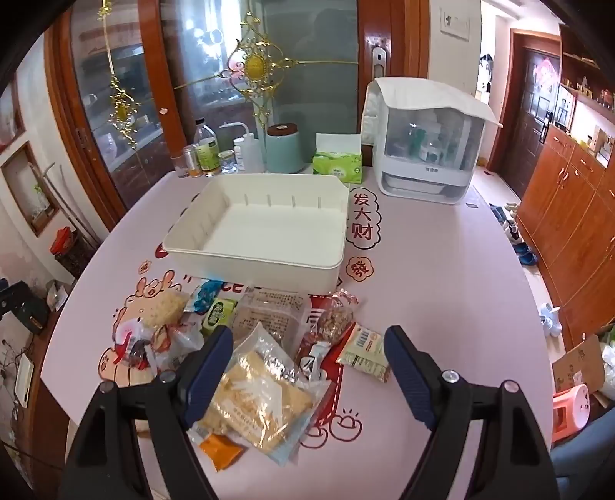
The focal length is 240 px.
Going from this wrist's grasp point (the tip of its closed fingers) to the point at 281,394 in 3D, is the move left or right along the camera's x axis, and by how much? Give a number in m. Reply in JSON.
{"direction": "left", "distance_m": 0.033}

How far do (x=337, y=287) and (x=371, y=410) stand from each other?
207 mm

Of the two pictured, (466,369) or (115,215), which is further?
(115,215)

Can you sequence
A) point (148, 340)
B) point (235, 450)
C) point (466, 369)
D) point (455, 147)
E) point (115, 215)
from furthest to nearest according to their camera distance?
point (115, 215) > point (455, 147) > point (148, 340) > point (466, 369) > point (235, 450)

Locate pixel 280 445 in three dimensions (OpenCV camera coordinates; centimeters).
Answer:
(-3.7, 23.1, 23.4)

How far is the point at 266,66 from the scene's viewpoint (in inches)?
19.21

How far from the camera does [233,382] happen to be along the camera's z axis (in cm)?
25.1

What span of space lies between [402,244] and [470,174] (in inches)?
10.74

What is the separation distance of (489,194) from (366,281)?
96.29 inches

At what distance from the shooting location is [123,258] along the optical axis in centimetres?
46.9

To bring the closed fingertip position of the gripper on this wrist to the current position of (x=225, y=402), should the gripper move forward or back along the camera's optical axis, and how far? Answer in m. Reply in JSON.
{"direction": "forward", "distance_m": 0.108}

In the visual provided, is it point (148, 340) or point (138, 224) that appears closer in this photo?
point (148, 340)

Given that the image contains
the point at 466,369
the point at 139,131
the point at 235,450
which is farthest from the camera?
the point at 139,131

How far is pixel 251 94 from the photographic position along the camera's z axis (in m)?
0.56

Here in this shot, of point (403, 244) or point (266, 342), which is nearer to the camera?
point (266, 342)

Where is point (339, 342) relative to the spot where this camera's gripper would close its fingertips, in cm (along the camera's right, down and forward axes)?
(4.3, 7.3, 18.8)

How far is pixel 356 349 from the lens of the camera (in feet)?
1.00

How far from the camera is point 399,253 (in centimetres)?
43.3

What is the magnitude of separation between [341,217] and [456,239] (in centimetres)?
26.9

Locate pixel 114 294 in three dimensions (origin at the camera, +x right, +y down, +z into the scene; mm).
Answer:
(-443, 69, 397)

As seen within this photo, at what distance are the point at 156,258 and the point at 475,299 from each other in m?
0.68

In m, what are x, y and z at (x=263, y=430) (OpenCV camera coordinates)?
(-0.052, 0.193, 0.220)

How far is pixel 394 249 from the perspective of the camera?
1.450ft

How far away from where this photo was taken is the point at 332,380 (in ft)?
0.96

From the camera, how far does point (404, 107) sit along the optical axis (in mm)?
356

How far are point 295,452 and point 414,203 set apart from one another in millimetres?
577

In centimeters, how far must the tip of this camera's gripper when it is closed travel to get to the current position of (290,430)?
19.8
